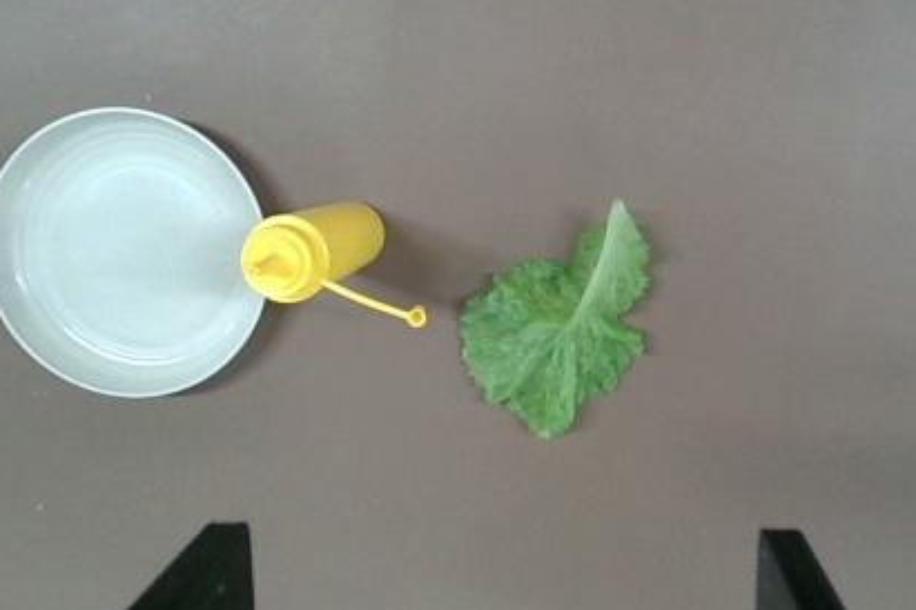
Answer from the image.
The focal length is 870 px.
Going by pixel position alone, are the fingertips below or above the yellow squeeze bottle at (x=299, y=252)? In the photo, the fingertips are below the yellow squeeze bottle at (x=299, y=252).
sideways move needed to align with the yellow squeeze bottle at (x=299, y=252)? I'd say 12.7 centimeters to the left.
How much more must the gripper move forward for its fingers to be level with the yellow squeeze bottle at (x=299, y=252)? I'd say 29.0 centimeters.
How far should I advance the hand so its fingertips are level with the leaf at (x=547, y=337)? 42.2 centimeters from the fingertips.
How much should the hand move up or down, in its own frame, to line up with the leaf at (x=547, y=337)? The gripper should go 5.9 centimeters down.
